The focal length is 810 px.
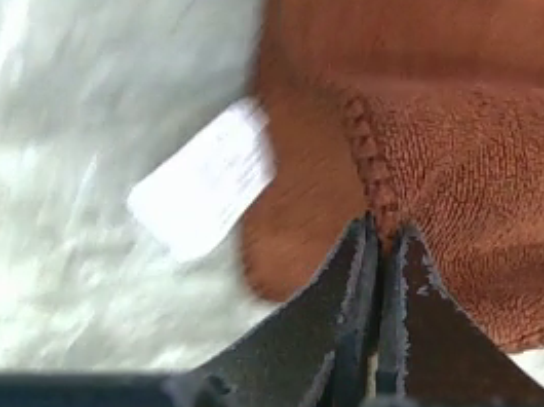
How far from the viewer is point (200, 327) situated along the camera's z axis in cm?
23.9

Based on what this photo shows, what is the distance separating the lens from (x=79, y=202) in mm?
208

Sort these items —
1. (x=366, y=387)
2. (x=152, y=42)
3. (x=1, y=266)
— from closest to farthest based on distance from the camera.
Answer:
1. (x=366, y=387)
2. (x=152, y=42)
3. (x=1, y=266)

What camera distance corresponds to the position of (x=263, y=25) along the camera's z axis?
0.195 metres

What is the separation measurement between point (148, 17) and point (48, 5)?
0.021 metres

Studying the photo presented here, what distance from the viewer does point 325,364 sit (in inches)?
3.30

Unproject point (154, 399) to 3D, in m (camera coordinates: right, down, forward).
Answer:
(-0.005, 0.008, 0.037)

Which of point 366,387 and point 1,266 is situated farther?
point 1,266

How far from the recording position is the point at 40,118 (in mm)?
193

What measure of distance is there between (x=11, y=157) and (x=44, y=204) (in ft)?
0.048

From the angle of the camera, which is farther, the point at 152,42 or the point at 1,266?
the point at 1,266

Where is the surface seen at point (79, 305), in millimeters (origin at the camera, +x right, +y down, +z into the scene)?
(-49, 26, 223)

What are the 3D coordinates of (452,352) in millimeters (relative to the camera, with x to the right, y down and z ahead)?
(19, 16, 86)

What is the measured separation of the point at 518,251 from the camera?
0.566 ft

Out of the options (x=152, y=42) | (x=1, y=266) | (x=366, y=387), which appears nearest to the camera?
(x=366, y=387)

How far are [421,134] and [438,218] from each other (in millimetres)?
18

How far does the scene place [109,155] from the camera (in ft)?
0.666

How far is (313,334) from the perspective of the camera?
9.3cm

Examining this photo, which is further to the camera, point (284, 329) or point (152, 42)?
point (152, 42)

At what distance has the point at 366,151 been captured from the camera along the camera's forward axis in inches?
6.01

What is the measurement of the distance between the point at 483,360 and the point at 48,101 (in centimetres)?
13.6

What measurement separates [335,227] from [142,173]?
5.5 centimetres
